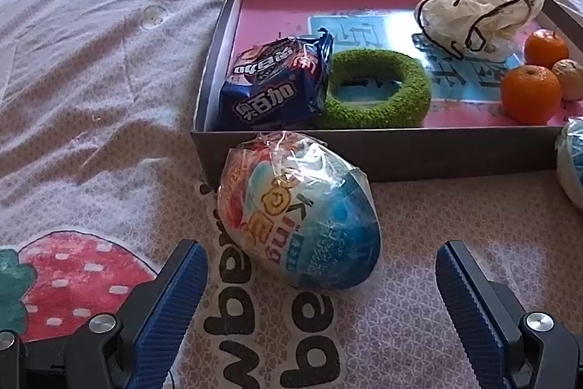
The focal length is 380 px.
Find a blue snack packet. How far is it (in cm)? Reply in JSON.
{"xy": [274, 85], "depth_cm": 18.0}
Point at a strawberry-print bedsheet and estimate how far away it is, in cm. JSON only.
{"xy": [29, 177], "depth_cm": 18.0}
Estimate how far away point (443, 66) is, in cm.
26.0
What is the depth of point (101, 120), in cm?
21.2
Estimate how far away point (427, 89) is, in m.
0.203
